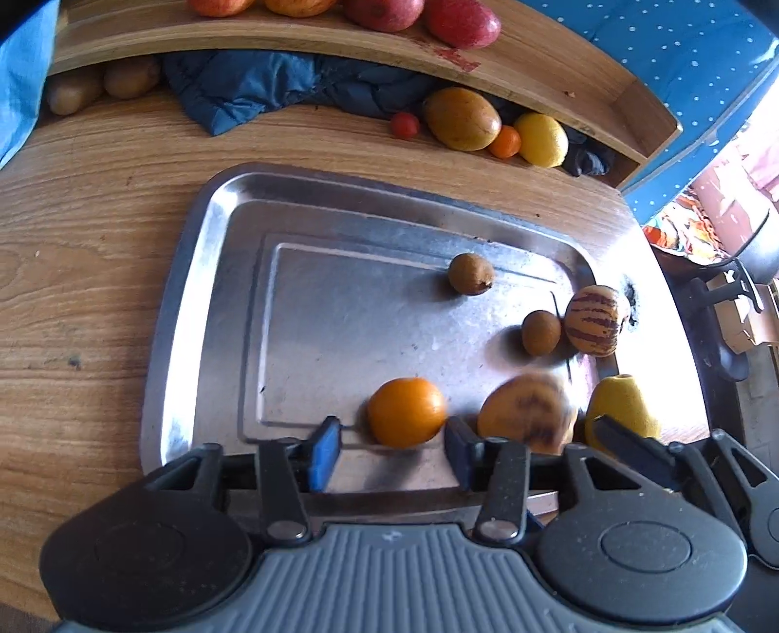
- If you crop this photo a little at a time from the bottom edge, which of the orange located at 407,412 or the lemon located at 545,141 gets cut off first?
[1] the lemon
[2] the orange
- [2] the orange
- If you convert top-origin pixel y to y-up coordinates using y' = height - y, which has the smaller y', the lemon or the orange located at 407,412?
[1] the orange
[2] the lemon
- [1] the orange
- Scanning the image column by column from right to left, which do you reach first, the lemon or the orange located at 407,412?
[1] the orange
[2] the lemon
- [2] the lemon
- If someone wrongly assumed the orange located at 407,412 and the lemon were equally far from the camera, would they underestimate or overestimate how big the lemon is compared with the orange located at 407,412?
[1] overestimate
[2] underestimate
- [2] underestimate
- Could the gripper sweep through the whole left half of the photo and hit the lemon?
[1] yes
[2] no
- [2] no
